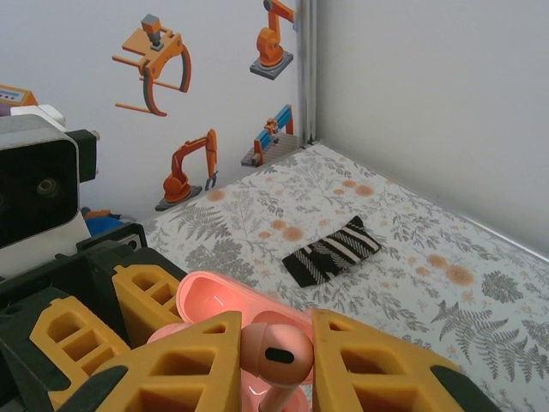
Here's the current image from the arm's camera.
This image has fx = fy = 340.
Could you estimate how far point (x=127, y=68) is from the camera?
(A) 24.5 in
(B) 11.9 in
(A)
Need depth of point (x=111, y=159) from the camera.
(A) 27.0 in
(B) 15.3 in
(A)
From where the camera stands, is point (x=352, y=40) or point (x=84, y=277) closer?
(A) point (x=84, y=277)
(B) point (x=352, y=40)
(A)
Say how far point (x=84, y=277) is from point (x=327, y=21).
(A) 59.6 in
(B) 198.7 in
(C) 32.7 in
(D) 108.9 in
(C)
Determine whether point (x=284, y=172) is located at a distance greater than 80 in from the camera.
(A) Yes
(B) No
(B)
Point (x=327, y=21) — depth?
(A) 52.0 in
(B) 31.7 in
(B)
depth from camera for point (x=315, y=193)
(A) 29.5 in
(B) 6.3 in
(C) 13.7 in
(A)
